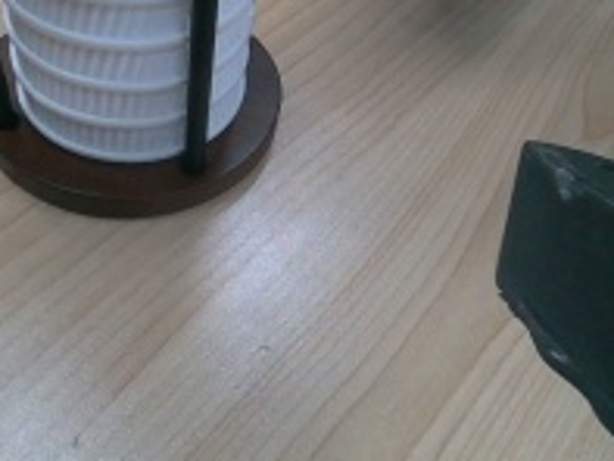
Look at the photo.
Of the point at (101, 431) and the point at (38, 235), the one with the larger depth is the point at (38, 235).
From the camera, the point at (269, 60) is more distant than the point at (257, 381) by 61 mm.
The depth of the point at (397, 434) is 187 mm.
